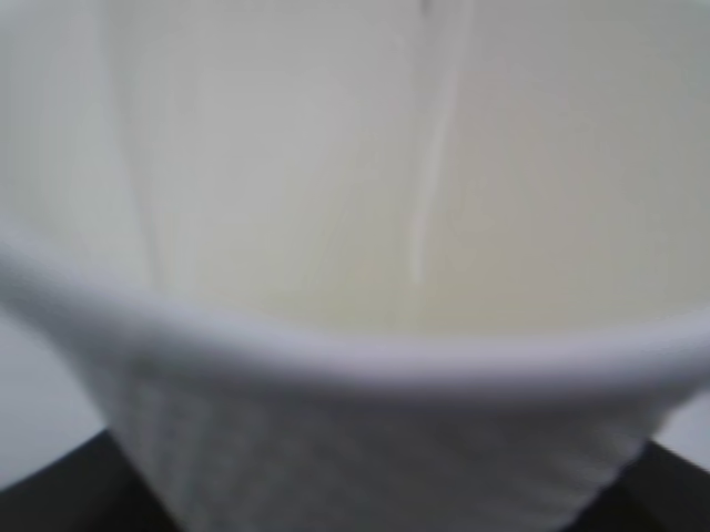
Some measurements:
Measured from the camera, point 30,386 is 0.223 m away.
